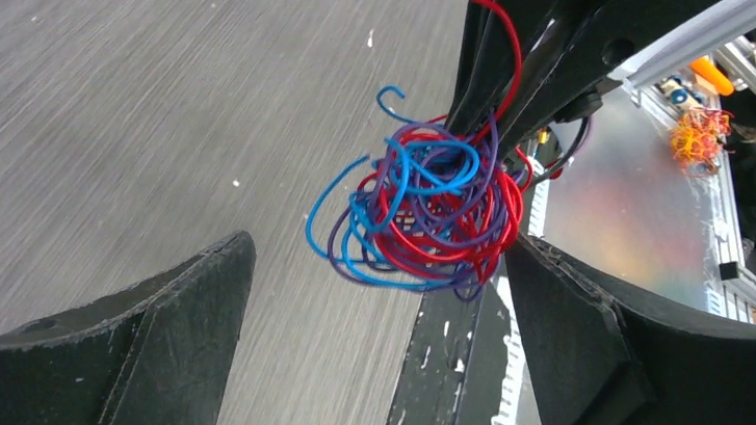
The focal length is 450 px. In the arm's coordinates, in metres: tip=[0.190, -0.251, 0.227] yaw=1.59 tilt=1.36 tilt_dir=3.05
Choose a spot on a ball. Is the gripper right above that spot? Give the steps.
Ball: pixel (422, 210)
Going straight down, the gripper lands at: (385, 241)
Offset right in the image ≈ 0.004 m
Offset up in the image ≈ 0.006 m
Image right, in the arm's axes = (cos(yaw), sin(yaw)) = (cos(1.59), sin(1.59)) = (-0.019, 1.000)
Image up, in the arm's axes = (-sin(yaw), cos(yaw)) = (-1.000, -0.019)
Move = offset right * image right + offset up * image up = 0.004 * (-0.019, 1.000) + 0.006 * (-1.000, -0.019) = (-0.006, 0.004) m
Target = tip + move = (0.190, -0.251) + (-0.006, 0.004) = (0.184, -0.247) m
Distance to move = sqrt((-0.006)^2 + 0.004^2) = 0.007 m
Lined up (within 0.02 m)? 0.007 < 0.02, so yes
